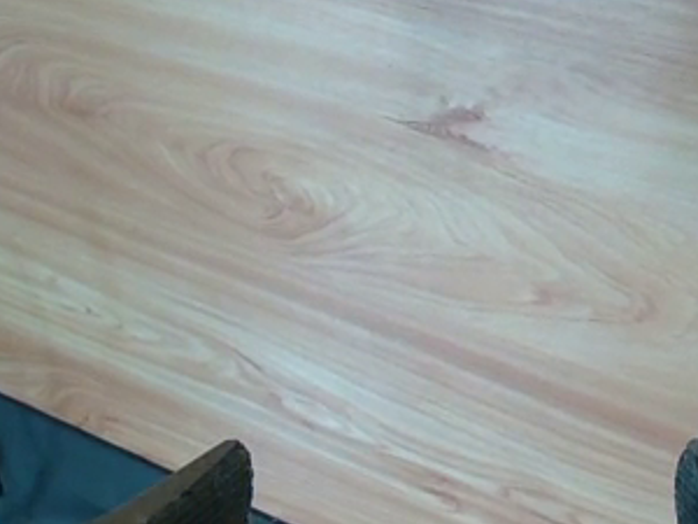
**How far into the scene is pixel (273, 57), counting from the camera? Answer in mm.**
Estimated at 251 mm.

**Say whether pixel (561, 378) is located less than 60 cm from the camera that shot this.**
yep

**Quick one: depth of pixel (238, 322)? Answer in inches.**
I'd say 12.7 in.

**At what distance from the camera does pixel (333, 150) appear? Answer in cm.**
It's about 25.6 cm away.

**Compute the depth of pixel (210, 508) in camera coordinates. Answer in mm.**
It's roughly 125 mm from the lens.

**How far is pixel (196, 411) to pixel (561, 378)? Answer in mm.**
Somewhere around 168 mm.

